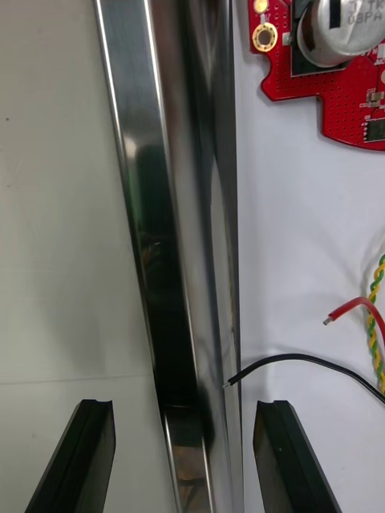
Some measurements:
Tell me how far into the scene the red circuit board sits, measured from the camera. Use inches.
3.3 inches.
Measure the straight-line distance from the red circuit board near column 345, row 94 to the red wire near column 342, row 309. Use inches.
2.5 inches.
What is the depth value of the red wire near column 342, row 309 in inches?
4.1 inches.
